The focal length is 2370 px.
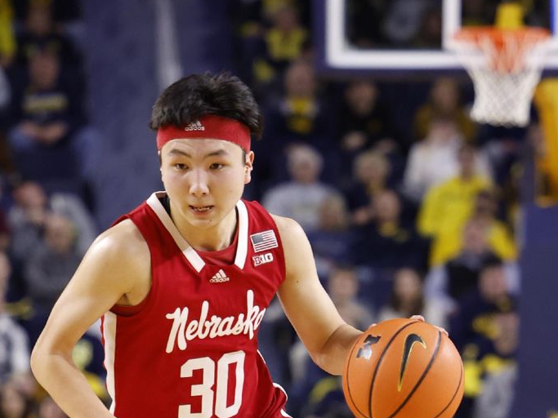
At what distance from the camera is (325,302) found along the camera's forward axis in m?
8.38

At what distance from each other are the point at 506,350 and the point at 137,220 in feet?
27.7

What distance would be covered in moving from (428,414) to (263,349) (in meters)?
8.91

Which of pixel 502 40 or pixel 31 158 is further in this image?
pixel 31 158

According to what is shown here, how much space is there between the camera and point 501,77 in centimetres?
1313

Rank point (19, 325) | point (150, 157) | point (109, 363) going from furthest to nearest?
point (150, 157), point (19, 325), point (109, 363)

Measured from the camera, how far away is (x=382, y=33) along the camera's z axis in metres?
20.8

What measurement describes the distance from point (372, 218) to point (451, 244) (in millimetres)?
674

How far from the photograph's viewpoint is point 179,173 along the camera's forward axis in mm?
7369

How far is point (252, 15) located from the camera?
2152cm

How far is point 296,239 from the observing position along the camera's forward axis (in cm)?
819

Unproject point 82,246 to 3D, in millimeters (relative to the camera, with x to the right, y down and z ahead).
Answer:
(-1505, 290, 18116)

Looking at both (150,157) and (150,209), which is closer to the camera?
(150,209)

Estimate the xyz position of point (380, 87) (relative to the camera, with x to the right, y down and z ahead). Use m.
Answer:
(0.85, -1.02, 19.88)

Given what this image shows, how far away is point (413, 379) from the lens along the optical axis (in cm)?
774

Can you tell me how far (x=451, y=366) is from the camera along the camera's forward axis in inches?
308

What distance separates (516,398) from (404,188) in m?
5.36

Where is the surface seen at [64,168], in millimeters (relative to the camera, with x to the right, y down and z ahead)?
(-1785, -336, 19693)

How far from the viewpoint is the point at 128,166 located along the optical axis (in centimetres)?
1956

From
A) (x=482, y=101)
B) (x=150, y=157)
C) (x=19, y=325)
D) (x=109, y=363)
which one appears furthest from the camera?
(x=150, y=157)

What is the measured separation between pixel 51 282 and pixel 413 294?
9.57 ft

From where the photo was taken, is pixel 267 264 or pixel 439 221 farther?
pixel 439 221

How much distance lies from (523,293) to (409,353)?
5750 millimetres
